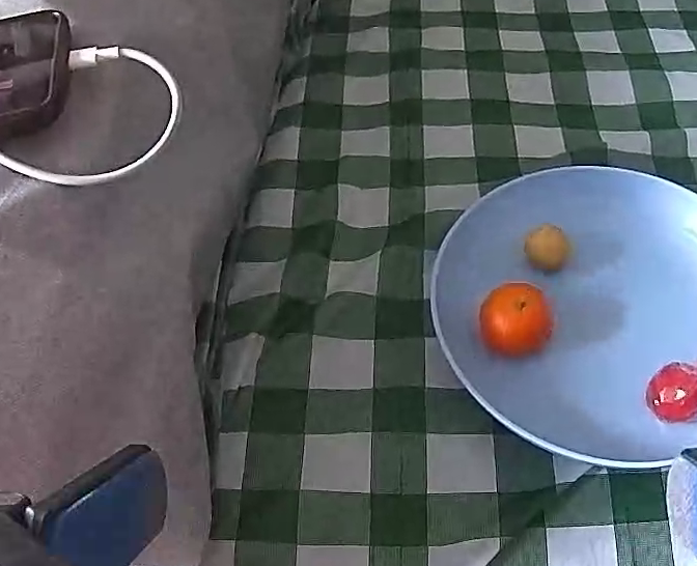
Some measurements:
Input: Which is nearest the camera out of point (507, 56) and point (617, 374)?
Output: point (617, 374)
Input: Please compute the straight-line distance between point (507, 56) and point (582, 413).
Output: approx. 30.2 centimetres
Input: I'd like the distance from the camera to point (656, 457).
Output: approx. 34.5 centimetres
